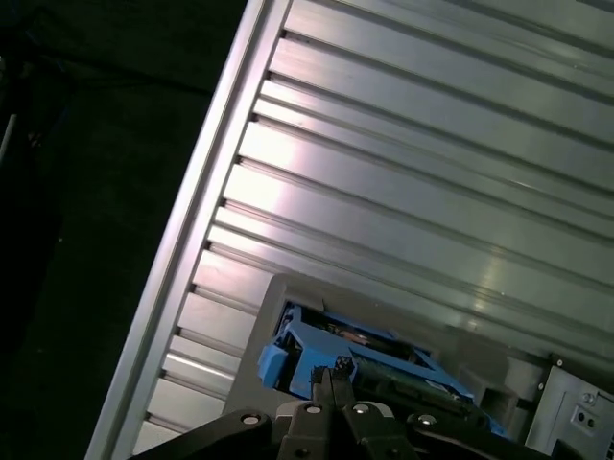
Which lies at a shorter distance from the camera: the surface at [106, 125] or the surface at [384, 116]?
Answer:
The surface at [384, 116]
What's the length of the vector from the surface at [352, 47] to the surface at [466, 232]?
Answer:
19.1 cm
Find the distance between the surface at [352, 47] and the camera.
Answer:
33.3 cm
